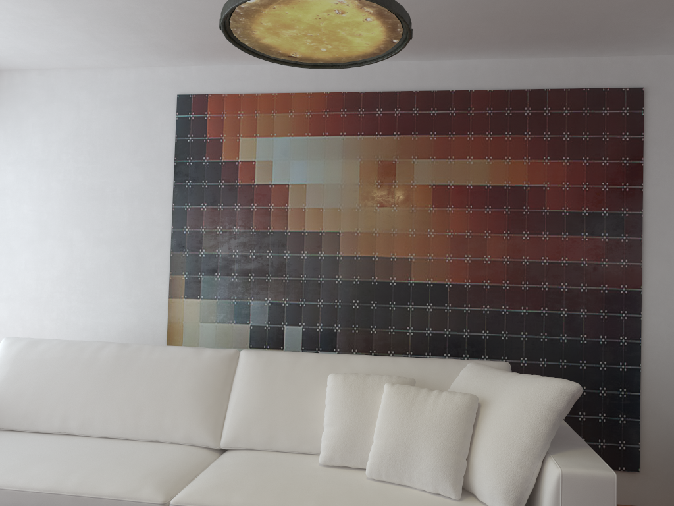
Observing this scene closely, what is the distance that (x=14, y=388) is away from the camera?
2851 millimetres

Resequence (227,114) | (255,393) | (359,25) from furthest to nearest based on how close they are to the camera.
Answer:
(227,114) → (255,393) → (359,25)

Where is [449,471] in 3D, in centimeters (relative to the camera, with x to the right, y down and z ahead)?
(41, 80, 213)

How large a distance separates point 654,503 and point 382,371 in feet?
5.90

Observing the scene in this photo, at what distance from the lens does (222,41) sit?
3283mm

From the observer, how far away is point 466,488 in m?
2.21

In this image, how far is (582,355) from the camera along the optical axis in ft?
10.7

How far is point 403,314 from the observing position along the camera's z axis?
3.43 meters

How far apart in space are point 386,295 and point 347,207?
22.6 inches

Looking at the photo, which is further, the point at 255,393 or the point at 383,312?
the point at 383,312

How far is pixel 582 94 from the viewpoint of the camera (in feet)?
10.9

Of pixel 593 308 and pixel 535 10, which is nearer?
pixel 535 10

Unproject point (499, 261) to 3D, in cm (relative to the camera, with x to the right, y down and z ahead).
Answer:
(94, 5, 336)

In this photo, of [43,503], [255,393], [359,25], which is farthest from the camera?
[255,393]

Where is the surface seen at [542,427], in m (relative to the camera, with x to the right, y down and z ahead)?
(0.73, 0.62, 2.09)

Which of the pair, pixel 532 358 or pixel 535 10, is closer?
pixel 535 10

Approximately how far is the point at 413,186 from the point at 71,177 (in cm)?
220

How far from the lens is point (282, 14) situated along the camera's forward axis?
5.46 ft

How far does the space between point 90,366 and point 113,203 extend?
1.25 metres

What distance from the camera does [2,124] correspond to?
388cm

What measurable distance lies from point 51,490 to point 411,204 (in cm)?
229

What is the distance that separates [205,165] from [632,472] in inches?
120

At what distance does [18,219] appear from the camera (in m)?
3.83
